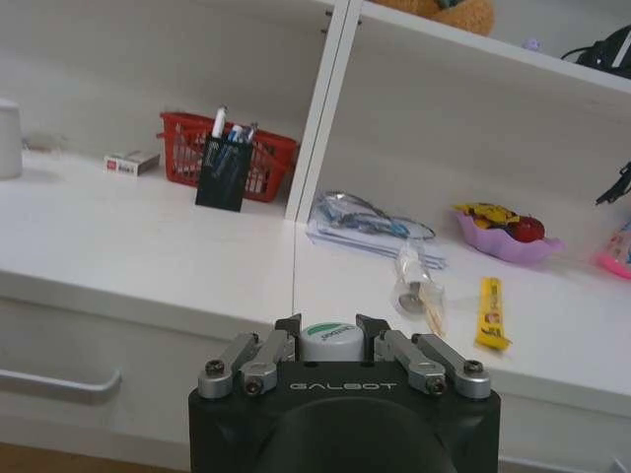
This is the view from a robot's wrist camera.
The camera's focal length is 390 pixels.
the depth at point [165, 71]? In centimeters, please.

Around 77.7 cm.

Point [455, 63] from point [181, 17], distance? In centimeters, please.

Around 53.0 cm.

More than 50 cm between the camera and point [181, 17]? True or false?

True.

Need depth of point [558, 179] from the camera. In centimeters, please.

Around 88.0 cm.

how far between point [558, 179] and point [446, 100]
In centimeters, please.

Around 33.2 cm.

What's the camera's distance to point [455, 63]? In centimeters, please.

Around 70.0 cm.

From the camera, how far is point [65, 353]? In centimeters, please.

Around 31.7 cm.

